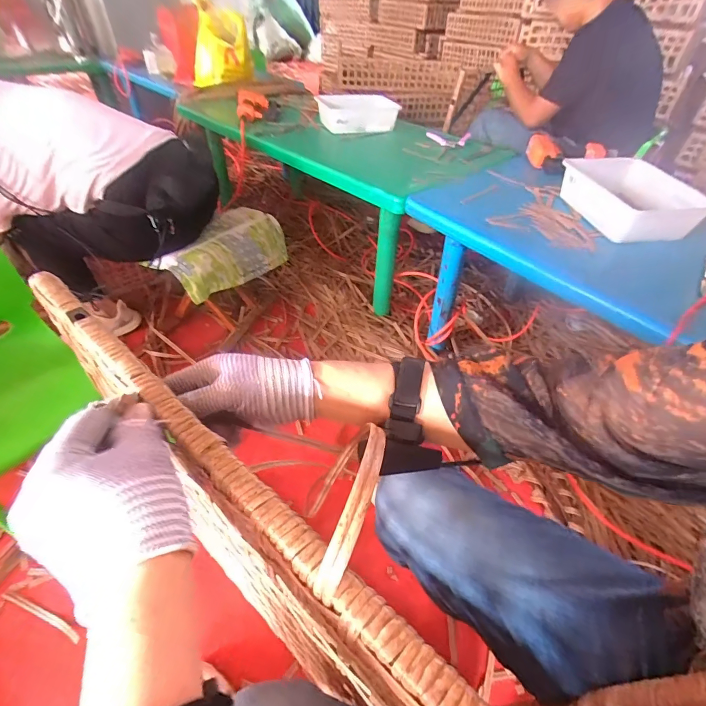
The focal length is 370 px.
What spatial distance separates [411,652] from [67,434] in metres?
0.22

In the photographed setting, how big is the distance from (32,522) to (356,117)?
4.730 ft

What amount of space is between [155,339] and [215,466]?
3.747ft

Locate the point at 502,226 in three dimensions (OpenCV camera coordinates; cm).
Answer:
(33.0, -28.1, 82.3)

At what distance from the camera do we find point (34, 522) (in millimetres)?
196

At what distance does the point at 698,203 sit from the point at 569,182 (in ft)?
0.78

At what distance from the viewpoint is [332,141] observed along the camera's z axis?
123.6 centimetres

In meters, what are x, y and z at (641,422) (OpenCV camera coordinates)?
(0.197, 0.047, 0.254)

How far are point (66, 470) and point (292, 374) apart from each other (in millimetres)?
168

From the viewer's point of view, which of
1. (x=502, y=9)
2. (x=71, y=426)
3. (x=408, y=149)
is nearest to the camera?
(x=71, y=426)

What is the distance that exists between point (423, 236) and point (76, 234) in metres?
1.27

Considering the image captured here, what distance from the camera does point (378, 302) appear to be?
1302mm

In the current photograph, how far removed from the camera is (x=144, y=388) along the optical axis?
11.28 inches

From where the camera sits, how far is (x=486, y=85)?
141.8 centimetres

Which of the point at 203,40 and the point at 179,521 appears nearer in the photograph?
the point at 179,521

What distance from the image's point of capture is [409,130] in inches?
51.22

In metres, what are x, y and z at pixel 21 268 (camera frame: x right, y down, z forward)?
(-0.938, -0.241, 1.052)

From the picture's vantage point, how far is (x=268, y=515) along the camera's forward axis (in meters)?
0.22

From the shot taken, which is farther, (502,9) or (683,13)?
(502,9)

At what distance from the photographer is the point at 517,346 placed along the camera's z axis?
49.99 inches

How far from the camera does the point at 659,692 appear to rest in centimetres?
24.6

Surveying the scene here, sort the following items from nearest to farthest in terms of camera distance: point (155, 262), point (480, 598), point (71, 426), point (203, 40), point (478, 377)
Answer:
point (71, 426) < point (478, 377) < point (480, 598) < point (155, 262) < point (203, 40)

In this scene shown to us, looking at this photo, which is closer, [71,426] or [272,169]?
[71,426]
